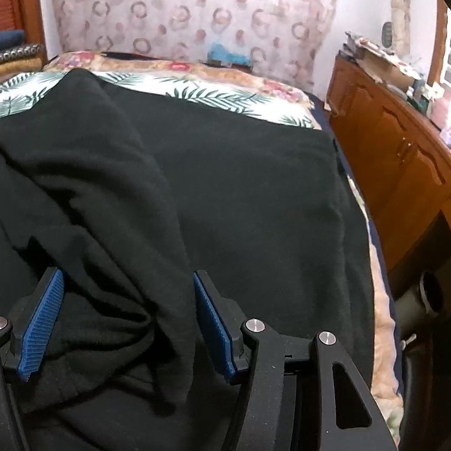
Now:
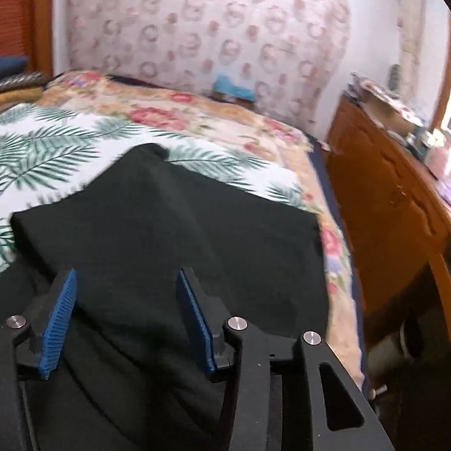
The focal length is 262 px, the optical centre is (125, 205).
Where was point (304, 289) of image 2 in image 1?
[336, 193]
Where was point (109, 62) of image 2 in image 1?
[101, 43]
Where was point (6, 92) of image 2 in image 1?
[6, 62]
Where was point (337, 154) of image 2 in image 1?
[339, 114]
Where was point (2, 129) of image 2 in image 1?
[6, 95]
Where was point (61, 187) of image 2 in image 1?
hidden
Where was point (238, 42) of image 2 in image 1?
[228, 10]
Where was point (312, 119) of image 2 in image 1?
[310, 80]
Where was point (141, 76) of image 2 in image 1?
[135, 52]
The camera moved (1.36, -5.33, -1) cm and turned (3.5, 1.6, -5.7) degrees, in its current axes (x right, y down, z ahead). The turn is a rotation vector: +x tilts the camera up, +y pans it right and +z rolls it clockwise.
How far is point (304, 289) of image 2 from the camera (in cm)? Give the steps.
Match in image 1: (336, 193)
Lens distortion: too large to triangulate
Estimated depth ≈ 17.4 cm
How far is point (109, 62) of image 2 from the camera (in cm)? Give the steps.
Match in image 1: (101, 43)
Lens distortion: too large to triangulate
Estimated depth ≈ 199.0 cm
